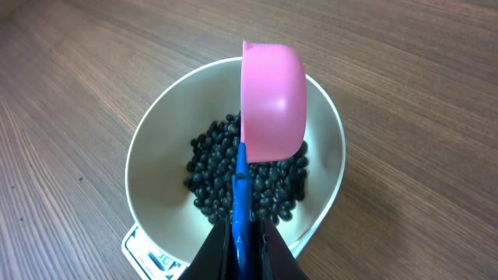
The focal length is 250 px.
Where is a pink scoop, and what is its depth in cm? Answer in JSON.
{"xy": [274, 76], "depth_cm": 13.1}
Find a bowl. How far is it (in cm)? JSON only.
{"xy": [196, 102], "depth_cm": 24.4}
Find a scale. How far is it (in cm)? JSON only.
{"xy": [154, 267], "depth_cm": 25.0}
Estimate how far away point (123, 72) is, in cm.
41.4
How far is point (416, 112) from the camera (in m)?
0.262
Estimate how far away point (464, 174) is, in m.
0.228
